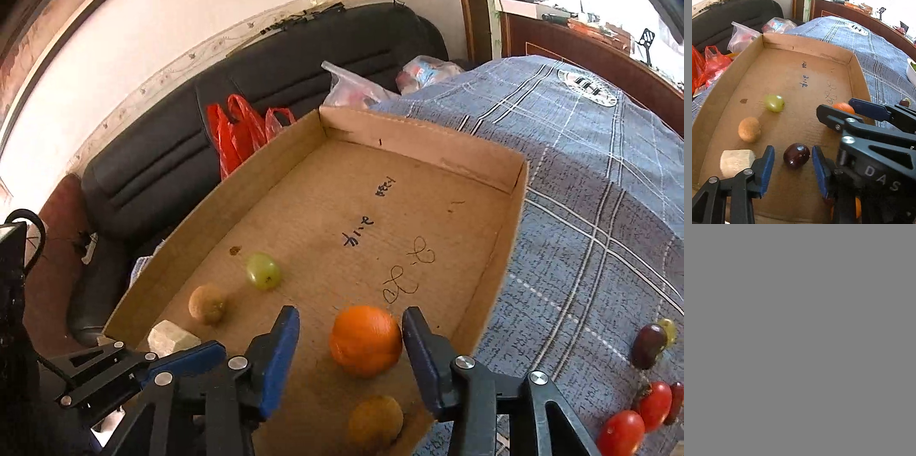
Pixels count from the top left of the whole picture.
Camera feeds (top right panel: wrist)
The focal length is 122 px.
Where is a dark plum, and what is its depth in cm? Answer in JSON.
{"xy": [796, 158], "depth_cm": 11.4}
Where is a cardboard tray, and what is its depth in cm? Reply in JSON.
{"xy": [779, 47], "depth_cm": 23.6}
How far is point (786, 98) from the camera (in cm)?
17.3
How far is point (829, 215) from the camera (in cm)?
10.2
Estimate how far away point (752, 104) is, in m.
0.163
